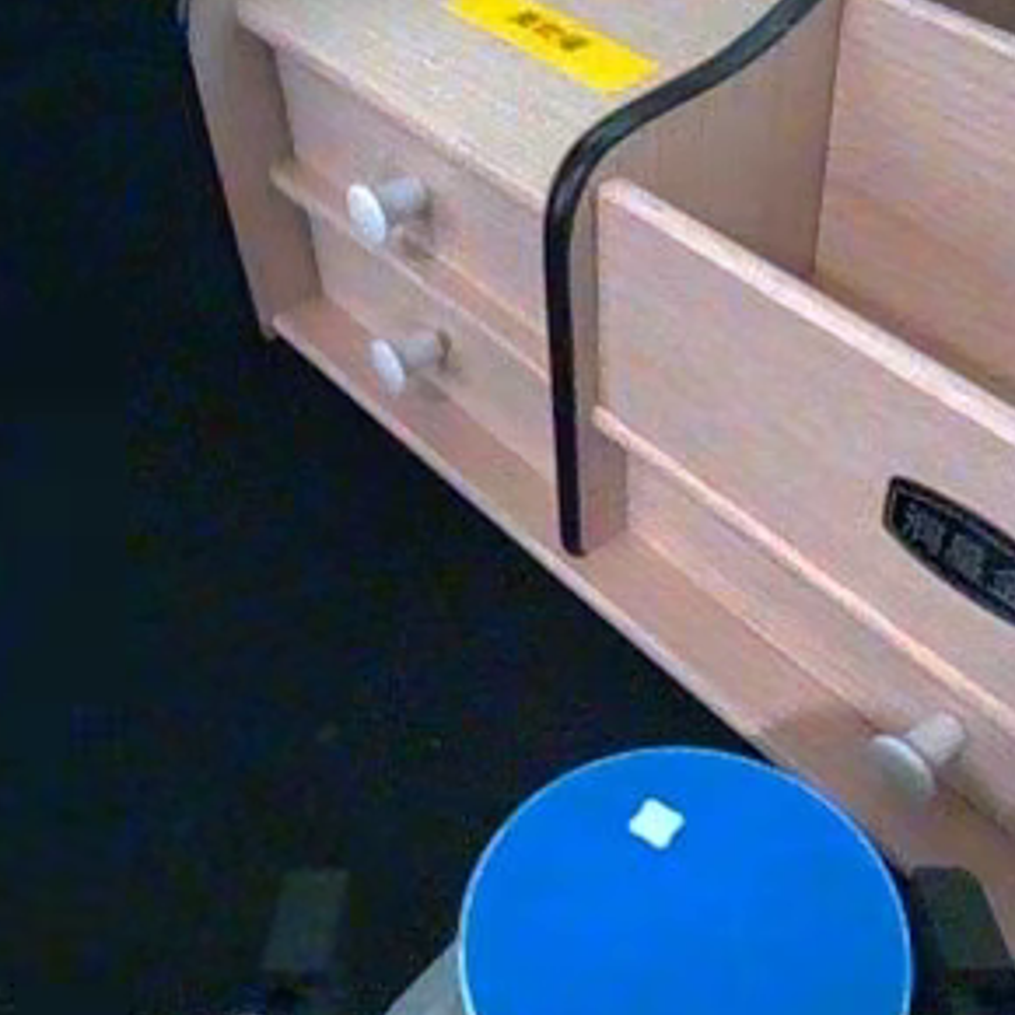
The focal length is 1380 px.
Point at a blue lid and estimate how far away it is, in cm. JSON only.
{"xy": [687, 971], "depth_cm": 16.0}
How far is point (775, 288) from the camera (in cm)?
19.7
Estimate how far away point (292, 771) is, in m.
0.248
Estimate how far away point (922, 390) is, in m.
0.181
